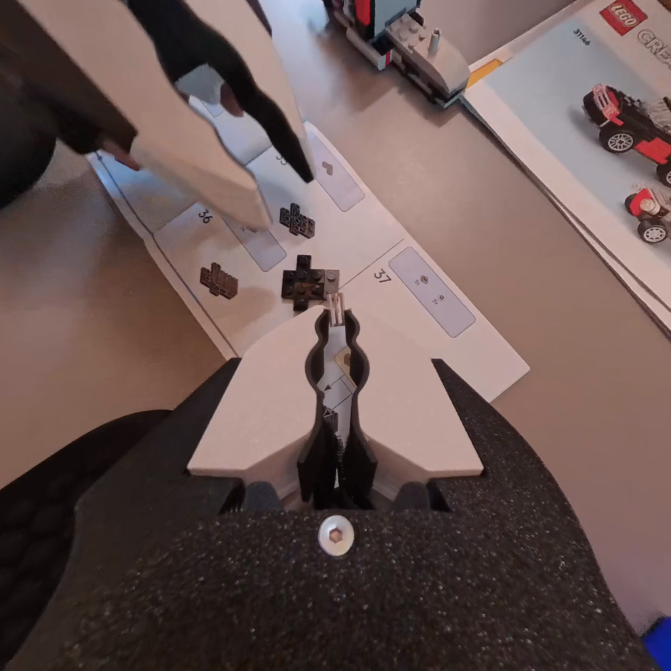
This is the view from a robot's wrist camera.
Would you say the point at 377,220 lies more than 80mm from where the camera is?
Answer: Yep.
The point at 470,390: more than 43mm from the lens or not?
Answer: Yep.
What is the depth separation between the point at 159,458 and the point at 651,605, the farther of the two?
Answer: 67mm.
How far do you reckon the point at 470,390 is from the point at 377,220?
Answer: 121mm.
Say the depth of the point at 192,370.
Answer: 171mm.
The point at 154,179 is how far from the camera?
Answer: 190mm.
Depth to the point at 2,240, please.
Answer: 196mm.
